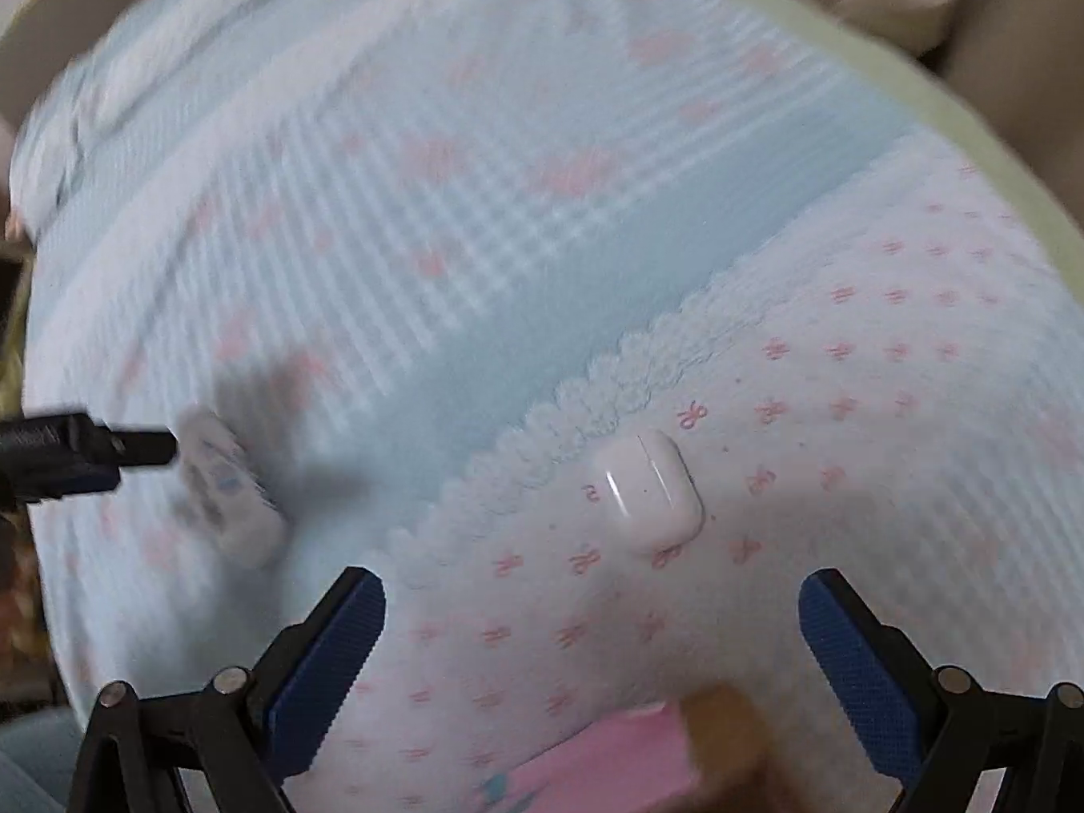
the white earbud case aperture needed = 4 cm
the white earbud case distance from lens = 23 cm
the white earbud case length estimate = 6 cm
